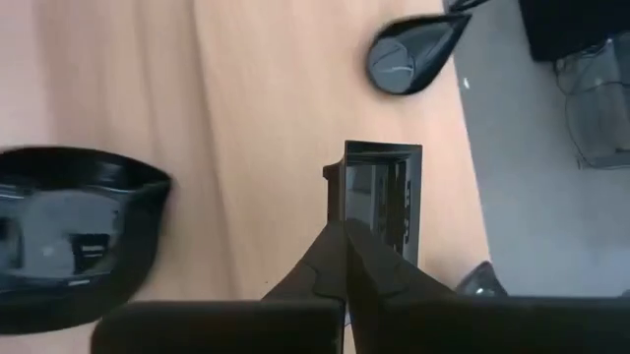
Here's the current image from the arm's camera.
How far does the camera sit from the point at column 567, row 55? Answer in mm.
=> 1855 mm
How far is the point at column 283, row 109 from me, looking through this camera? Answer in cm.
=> 18.3 cm
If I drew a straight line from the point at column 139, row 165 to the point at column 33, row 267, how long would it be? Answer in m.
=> 0.062 m
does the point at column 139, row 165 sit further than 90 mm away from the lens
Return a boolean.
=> True
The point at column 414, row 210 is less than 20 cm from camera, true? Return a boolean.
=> True
